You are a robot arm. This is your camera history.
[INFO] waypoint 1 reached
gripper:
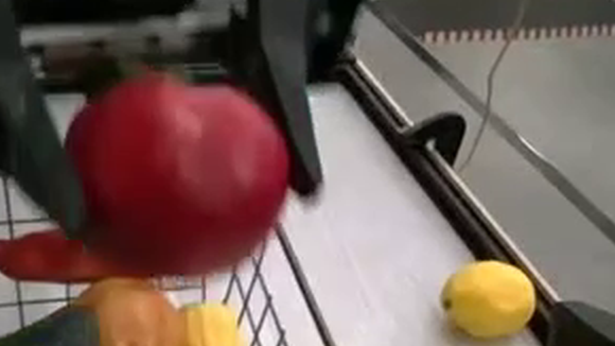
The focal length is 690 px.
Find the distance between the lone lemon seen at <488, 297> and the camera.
473 millimeters.
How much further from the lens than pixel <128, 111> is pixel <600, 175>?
2301 millimeters.
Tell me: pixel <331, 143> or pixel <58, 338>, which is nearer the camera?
Pixel <58, 338>.
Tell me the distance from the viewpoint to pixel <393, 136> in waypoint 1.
688 millimeters.
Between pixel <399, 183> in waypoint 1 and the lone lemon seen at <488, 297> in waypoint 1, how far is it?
185 millimeters.
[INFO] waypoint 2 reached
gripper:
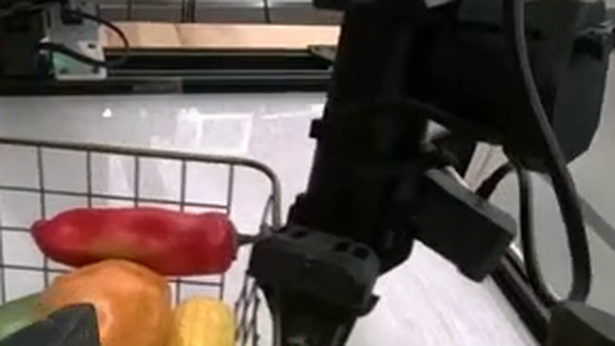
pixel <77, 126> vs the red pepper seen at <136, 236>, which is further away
Pixel <77, 126>.
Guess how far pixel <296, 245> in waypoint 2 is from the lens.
322 millimeters.
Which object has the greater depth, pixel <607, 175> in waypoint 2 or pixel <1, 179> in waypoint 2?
Pixel <607, 175> in waypoint 2.
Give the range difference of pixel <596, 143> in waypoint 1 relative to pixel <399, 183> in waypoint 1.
2028 millimeters.
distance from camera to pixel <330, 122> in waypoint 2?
369 millimeters.
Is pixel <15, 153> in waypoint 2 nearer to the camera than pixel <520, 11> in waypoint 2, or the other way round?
Pixel <520, 11> in waypoint 2.
